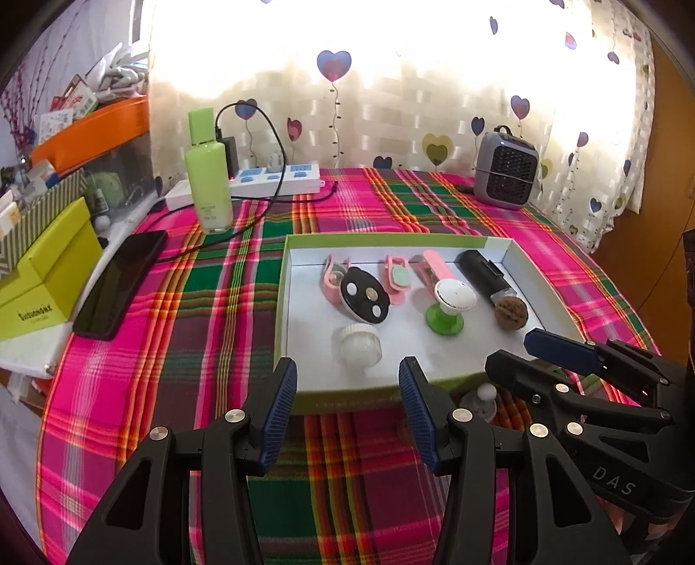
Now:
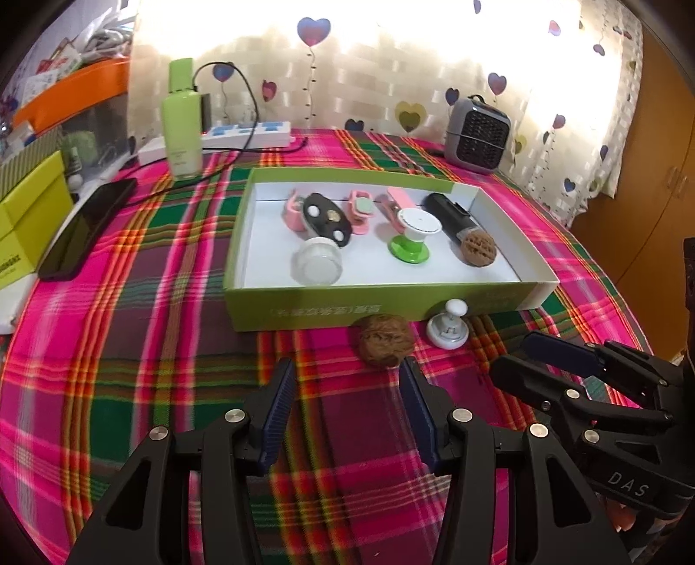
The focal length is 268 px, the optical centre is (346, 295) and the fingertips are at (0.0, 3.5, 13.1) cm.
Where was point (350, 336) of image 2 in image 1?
[388, 419]
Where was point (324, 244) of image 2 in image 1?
[363, 332]
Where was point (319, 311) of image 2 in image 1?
[362, 402]
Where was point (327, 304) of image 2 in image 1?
[369, 395]
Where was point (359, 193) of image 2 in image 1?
[394, 259]
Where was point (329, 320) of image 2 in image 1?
[370, 407]
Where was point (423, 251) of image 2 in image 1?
[458, 323]
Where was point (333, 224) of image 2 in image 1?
[372, 302]
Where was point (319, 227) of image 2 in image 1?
[358, 305]
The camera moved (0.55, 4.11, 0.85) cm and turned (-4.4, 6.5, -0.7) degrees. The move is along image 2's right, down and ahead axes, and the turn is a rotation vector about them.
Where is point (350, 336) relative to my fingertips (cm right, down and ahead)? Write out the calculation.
Same point in image 1: (388, 419)
Lens distortion: too large to triangulate
Estimated depth ≈ 15.2 cm
Right of the camera = (x − centre x) × depth / focal length = (350 − 346) × 15.2 / 268 = 0.2 cm
Down from the camera = (y − centre y) × depth / focal length = (336 − 295) × 15.2 / 268 = 2.3 cm
Offset = (right, down, depth) − fingertips = (0.2, 2.3, 15.2) − (0.0, 3.5, 13.1) = (0.2, -1.2, 2.1) cm
Is that point where the fingertips would close? no
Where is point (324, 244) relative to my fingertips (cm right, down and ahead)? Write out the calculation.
Same point in image 1: (363, 332)
Lens distortion: small
With the camera's turn undone = (363, 332) rotated by (4.4, -6.5, 0.7) degrees = (332, 311)
Parallax in y = 311 − 244 = 67 px
Pixels from centre = 311 − 295 = 16 px
Depth = (focal length × move down − pixels from centre × move ahead) / parallax = (268 × 4.11 − 16 × 0.85) / 67 = (1101.48 − 13.6) / 67 = 1087.88 / 67 = 16.2 cm
Right of the camera = (x − centre x) × depth / focal length = (324 − 346) × 16.2 / 268 = -1.3 cm
Down from the camera = (y − centre y) × depth / focal length = (244 − 295) × 16.2 / 268 = -3.1 cm
Offset = (right, down, depth) − fingertips = (-1.3, -3.1, 16.2) − (0.0, 3.5, 13.1) = (-1.3, -6.6, 3.1) cm
Is that point where the fingertips would close? no
